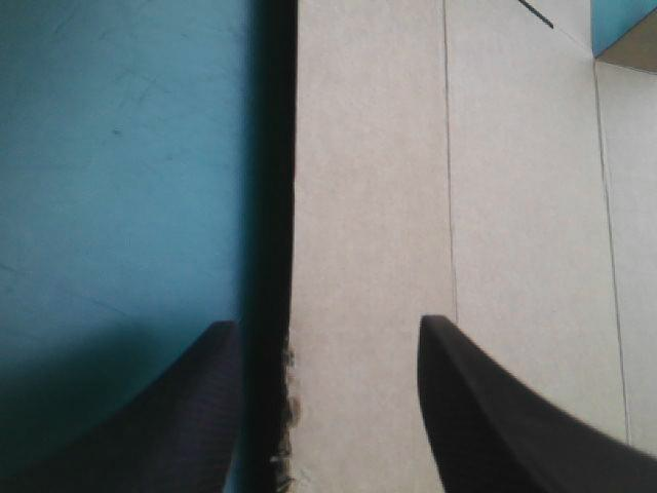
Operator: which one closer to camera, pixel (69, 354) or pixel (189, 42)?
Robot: Pixel (69, 354)
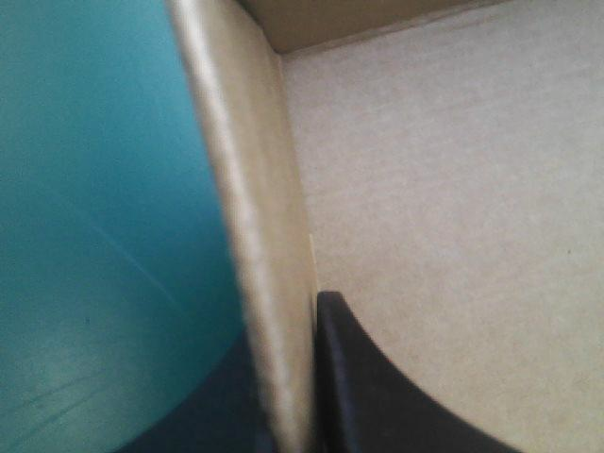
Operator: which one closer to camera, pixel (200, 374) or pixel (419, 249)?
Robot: Pixel (419, 249)
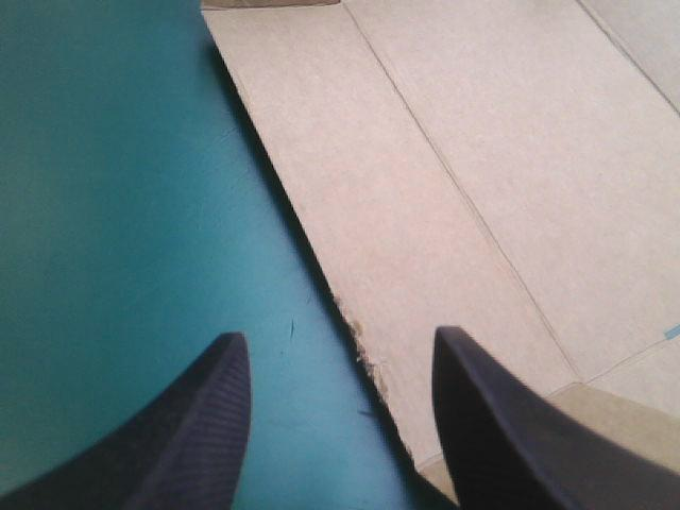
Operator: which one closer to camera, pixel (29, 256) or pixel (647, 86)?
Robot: Pixel (29, 256)
